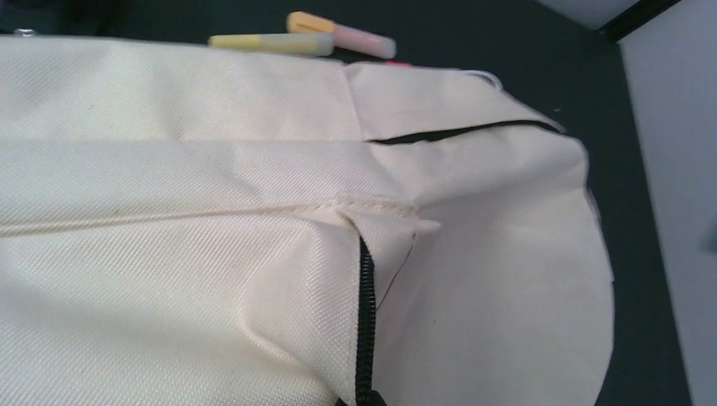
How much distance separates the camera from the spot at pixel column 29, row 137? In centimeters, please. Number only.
21.5
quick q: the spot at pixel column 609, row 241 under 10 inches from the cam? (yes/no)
no
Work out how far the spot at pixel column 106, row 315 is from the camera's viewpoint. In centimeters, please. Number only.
17.3
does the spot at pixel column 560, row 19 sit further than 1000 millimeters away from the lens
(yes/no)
no
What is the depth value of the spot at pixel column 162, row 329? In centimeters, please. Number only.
17.4
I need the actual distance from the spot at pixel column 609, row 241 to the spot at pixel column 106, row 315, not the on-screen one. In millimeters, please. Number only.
555
